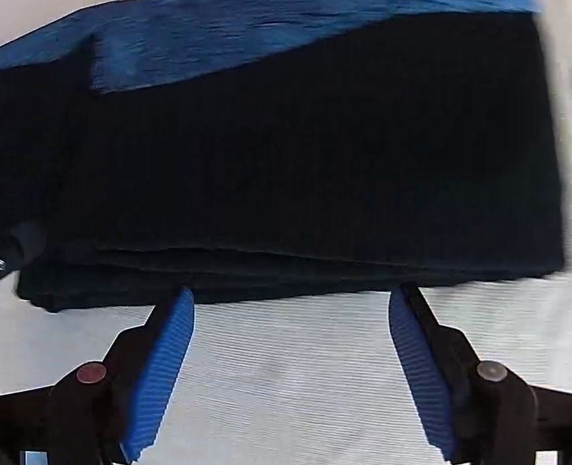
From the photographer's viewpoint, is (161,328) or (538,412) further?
(161,328)

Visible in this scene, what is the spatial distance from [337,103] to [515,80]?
69 millimetres

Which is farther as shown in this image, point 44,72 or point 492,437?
point 44,72

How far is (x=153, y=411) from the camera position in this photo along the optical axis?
0.080 meters

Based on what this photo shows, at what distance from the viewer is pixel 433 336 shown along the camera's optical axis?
91mm

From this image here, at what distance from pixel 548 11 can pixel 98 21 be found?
11.19 inches

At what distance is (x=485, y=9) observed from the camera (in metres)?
0.133

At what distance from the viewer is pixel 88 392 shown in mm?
73

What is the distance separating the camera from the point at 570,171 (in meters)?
0.153

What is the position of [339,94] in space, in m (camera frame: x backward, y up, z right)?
(-0.145, 0.050, 0.020)

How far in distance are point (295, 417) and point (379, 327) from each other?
0.064 m

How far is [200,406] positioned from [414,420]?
4.54 inches

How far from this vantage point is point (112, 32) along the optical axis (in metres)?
0.206

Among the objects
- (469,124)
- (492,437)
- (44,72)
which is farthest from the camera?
(44,72)

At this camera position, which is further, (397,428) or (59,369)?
(59,369)

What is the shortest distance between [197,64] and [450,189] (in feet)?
0.407

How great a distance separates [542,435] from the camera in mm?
65

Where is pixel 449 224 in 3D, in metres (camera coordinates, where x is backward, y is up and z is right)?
(-0.130, 0.002, 0.054)

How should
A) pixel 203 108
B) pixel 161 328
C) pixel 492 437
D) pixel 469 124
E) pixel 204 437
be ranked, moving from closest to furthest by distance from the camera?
1. pixel 492 437
2. pixel 161 328
3. pixel 469 124
4. pixel 203 108
5. pixel 204 437

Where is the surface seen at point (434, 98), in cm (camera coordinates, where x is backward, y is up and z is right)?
(-13.4, 4.7, 5.3)

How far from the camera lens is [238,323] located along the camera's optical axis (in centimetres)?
20.6

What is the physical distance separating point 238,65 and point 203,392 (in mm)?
169

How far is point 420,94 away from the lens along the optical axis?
0.136 meters
